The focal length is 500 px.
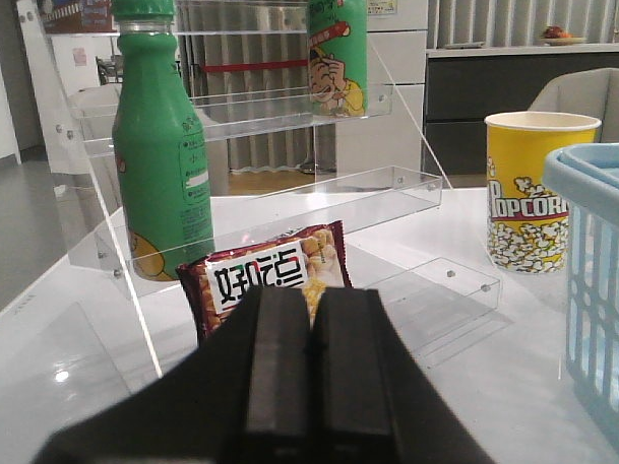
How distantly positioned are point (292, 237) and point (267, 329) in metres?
0.300

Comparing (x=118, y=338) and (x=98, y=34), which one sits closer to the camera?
(x=98, y=34)

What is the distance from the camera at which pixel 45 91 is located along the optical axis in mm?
450

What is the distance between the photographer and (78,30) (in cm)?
44.1

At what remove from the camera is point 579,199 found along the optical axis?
1.011 ft

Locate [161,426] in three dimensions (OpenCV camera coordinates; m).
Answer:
(-0.019, 0.025, 0.065)

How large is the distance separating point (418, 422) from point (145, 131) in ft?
1.045

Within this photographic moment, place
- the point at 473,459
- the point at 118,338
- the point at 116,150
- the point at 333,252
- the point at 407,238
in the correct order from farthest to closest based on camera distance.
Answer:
the point at 407,238
the point at 118,338
the point at 333,252
the point at 116,150
the point at 473,459

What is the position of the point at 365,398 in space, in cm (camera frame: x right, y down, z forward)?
(0.8, 2.5, 7.6)

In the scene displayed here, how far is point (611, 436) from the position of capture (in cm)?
34.9

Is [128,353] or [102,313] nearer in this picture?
[128,353]

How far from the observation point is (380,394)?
0.255ft

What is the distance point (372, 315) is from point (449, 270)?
0.534 m

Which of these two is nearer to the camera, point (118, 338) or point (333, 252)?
point (333, 252)

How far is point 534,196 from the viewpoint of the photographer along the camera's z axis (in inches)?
21.80

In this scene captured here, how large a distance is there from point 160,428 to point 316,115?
48.7 centimetres

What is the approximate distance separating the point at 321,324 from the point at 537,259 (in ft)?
1.818

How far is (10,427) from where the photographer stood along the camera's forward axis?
1.275 ft

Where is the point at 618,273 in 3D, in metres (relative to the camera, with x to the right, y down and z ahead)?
(0.191, 0.026, 0.310)

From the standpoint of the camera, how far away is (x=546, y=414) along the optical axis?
1.252ft

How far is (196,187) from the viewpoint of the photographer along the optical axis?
0.373 m

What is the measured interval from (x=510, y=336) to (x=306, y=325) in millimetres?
431

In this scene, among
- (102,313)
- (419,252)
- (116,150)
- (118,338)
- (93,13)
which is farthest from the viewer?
(419,252)
